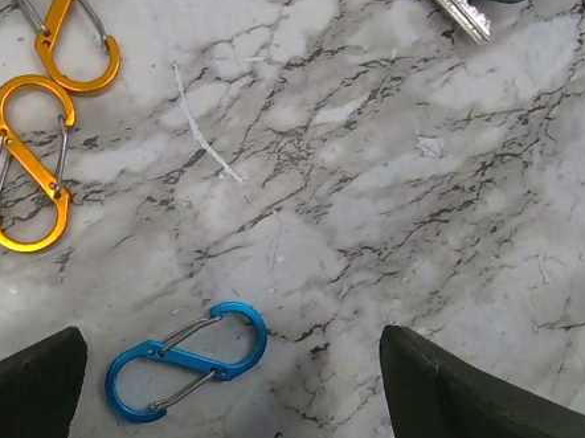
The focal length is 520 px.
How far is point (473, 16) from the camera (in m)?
0.182
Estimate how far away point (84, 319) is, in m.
0.153
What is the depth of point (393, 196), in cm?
18.1
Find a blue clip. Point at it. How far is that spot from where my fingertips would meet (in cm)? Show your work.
Where the fingertips would meet: at (232, 339), depth ≈ 14.9 cm
Blue clip: at (151, 350), depth ≈ 15.5 cm
Forward = object depth - fingertip depth = 15.5 - 14.9 = 0.6 cm
Right of the fingertips ≈ -2.4 cm
Down from the fingertips ≈ 0.4 cm
Straight-line distance = √(forward² + right² + down²) = √(0.6² + (-2.4)² + 0.4²) = 2.5 cm
